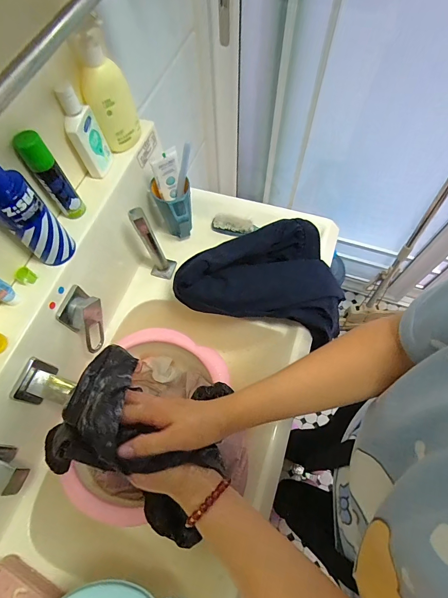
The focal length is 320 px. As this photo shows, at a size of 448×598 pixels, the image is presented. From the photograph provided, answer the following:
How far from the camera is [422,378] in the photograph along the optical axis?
265 mm

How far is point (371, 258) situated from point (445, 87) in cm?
59.7

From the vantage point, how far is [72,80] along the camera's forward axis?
1.589ft

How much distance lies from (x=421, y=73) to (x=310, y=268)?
883mm

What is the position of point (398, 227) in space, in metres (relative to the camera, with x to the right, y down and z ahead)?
(0.929, -0.373, 1.730)

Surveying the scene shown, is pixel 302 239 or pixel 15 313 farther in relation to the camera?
pixel 302 239

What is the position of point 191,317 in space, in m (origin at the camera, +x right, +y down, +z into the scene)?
(-0.067, 0.039, 0.656)

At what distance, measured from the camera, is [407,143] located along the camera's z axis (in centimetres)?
131.1

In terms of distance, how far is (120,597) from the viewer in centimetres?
35.3

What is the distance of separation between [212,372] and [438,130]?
136.1 centimetres

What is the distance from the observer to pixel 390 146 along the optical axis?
132.3 centimetres

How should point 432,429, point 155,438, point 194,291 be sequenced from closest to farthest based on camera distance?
point 432,429
point 155,438
point 194,291

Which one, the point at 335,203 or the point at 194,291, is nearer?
the point at 194,291

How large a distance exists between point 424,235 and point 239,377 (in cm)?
91.1

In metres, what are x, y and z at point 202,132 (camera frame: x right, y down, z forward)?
(-0.070, -0.538, 1.072)

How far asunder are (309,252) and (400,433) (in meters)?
0.358

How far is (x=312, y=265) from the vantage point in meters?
0.581

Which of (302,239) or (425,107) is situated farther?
(425,107)

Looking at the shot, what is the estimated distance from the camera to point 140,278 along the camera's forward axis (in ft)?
2.233

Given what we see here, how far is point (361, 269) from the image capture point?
55.73 inches

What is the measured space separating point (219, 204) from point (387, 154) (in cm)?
102.3

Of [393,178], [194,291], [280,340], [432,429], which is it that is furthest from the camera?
[393,178]

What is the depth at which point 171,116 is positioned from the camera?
3.362ft
